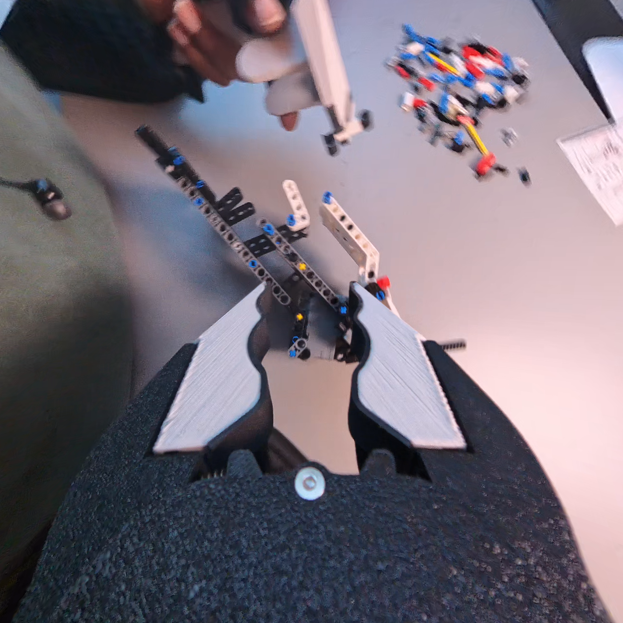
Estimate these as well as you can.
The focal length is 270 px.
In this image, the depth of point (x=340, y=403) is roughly 8.6 in.
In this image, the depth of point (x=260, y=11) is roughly 5.8 in.
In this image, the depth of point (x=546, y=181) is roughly 11.2 in.
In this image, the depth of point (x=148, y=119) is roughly 10.7 in.
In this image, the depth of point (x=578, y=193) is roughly 11.1 in.
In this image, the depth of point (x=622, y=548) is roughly 8.0 in.
